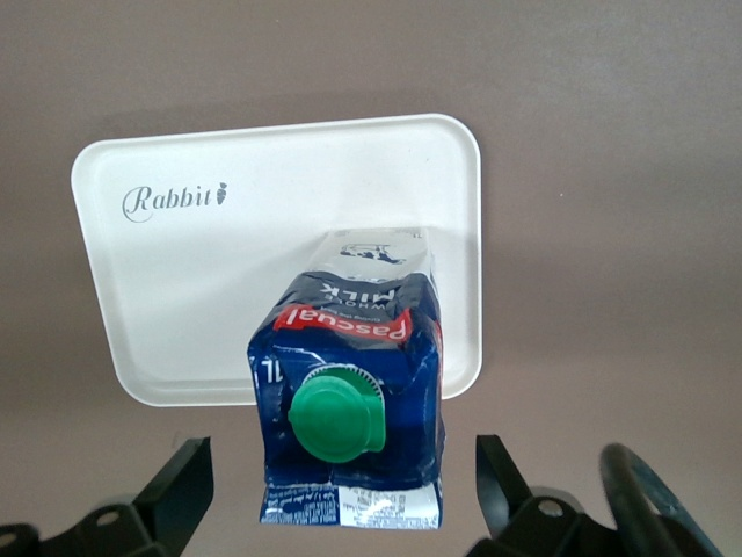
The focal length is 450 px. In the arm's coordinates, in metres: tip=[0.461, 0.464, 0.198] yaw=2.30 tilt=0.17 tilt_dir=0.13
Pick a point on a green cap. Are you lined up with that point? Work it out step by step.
Green cap: at (336, 414)
Going straight down, the gripper lands at: (344, 443)
Gap right in the image ≈ 0.000 m
Gap up in the image ≈ 0.018 m
Image right, in the arm's axes = (cos(yaw), sin(yaw)) = (cos(2.30), sin(2.30)) = (-0.666, 0.746)
Image up, in the arm's axes = (-sin(yaw), cos(yaw)) = (-0.746, -0.666)
Move = gap right × image right + gap up × image up = 0.000 × (-0.666, 0.746) + 0.018 × (-0.746, -0.666) = (-0.013, -0.012) m
Target = tip + move = (0.461, 0.464) + (-0.013, -0.012) = (0.448, 0.452) m
Distance to move = √((-0.013)² + (-0.012)²) = 0.018 m
Lined up (within 0.02 m)? 0.018 < 0.02, so yes
